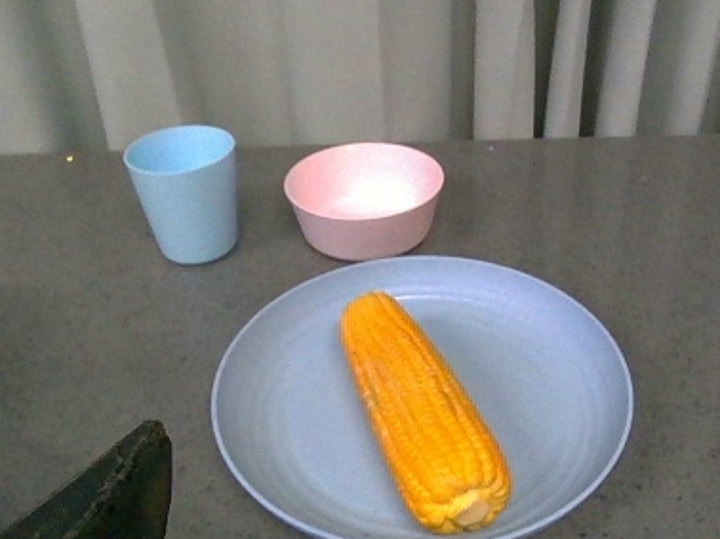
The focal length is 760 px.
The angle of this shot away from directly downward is 57 degrees.
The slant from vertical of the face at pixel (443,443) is 77 degrees.
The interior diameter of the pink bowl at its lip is 10.6 cm.
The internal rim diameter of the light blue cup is 7.0 cm.
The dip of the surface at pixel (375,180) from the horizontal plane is 64 degrees.
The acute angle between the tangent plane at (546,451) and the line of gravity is 84 degrees.
